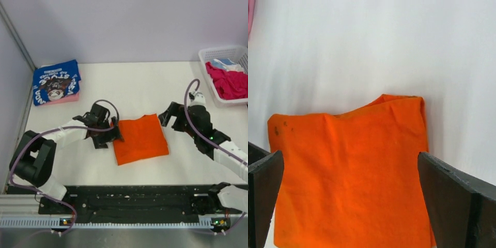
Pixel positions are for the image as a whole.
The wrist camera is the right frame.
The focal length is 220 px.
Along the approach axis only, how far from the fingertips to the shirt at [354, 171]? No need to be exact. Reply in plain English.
7 centimetres ahead.

